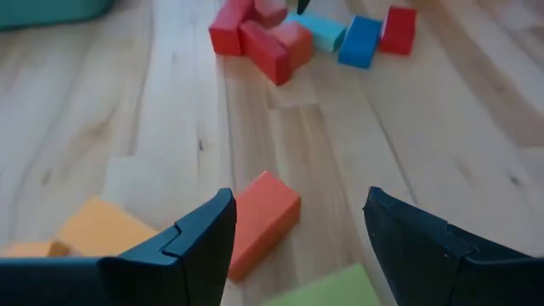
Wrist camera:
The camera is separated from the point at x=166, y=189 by 20.0 centimeters.
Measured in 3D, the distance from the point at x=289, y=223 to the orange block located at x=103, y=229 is 10.8 centimeters.
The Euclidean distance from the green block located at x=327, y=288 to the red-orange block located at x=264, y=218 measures 5.0 centimeters.
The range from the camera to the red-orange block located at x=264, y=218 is 15.5 centimeters.
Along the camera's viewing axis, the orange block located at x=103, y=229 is 15.5 centimeters out.
